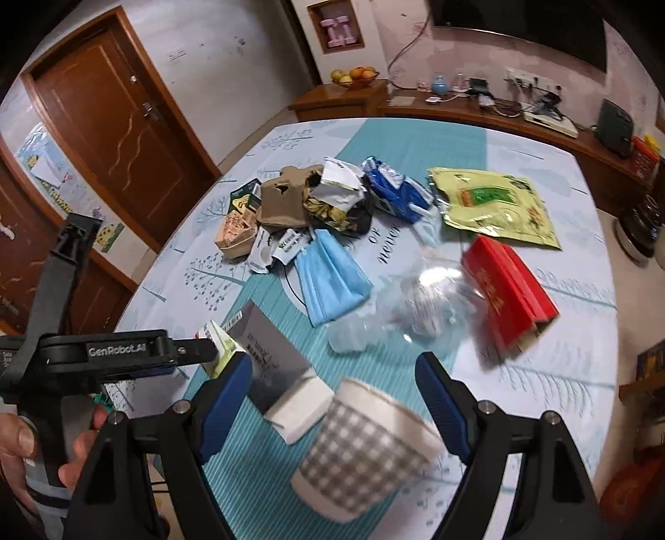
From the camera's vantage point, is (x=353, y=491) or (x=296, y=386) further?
(x=296, y=386)

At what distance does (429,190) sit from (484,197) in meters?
0.070

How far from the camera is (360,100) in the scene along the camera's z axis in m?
1.014

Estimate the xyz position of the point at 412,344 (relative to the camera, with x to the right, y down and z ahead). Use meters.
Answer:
(0.063, 0.046, 0.193)

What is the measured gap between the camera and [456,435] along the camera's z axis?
67mm

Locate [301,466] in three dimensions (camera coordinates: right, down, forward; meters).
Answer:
(-0.020, 0.115, 0.131)

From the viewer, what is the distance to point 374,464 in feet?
0.386

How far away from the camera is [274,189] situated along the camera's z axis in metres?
0.269

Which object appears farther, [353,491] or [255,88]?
[255,88]

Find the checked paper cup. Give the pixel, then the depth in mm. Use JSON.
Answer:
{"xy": [362, 453], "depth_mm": 122}

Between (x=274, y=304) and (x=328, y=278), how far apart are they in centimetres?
6.4

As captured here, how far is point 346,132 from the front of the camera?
0.408 meters

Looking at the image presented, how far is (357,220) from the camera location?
24.4 cm

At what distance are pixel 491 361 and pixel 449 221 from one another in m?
0.134

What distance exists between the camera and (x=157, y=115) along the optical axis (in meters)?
1.340

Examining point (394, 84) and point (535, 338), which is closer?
point (535, 338)

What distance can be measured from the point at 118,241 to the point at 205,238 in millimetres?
1673

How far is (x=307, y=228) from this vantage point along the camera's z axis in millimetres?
280
